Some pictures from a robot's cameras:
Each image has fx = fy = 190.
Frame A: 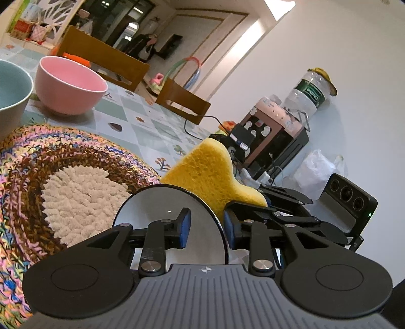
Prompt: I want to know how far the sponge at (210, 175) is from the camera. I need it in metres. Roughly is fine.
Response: about 0.17 meters

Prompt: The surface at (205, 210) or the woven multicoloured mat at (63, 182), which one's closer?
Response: the surface at (205, 210)

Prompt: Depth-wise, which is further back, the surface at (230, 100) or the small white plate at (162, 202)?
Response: the surface at (230, 100)

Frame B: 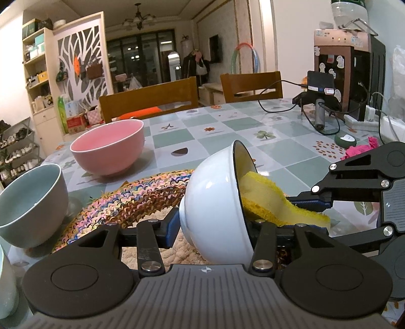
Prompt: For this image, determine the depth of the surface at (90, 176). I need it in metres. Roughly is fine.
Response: about 0.35 meters

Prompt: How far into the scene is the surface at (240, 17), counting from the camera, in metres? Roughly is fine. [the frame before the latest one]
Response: about 2.59 meters

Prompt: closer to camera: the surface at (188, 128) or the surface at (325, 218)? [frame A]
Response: the surface at (325, 218)

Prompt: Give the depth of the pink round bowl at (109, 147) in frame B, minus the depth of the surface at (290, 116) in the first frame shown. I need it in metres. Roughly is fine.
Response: -0.53 meters

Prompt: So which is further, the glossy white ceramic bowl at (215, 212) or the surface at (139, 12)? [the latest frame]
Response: the surface at (139, 12)

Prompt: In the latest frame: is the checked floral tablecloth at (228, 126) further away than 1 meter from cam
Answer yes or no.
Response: no

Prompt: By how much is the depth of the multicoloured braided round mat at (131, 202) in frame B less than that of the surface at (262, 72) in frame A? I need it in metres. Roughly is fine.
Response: 0.94 meters

